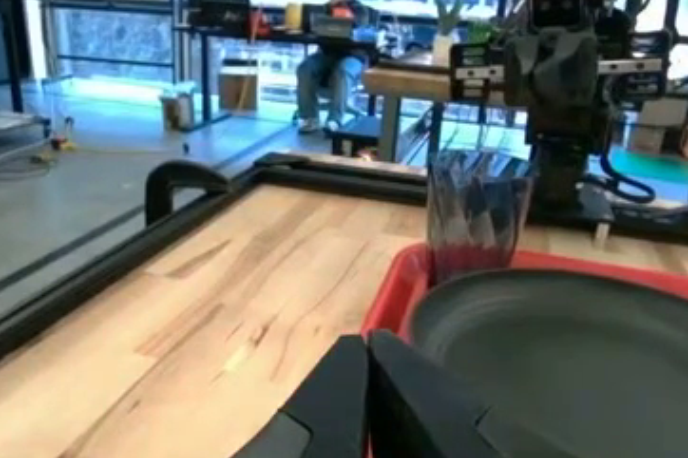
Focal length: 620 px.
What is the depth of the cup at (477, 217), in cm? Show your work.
Actual size ≈ 7.7 cm
Edge pixels: (428, 217), (525, 217)
Apparent size = 525 - 428 = 97 px
Depth = focal length * actual size / apparent size = 620 * 7.7 / 97 = 49.2 cm
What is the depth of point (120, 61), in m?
4.83
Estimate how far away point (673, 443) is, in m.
0.35
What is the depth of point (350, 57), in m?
3.87
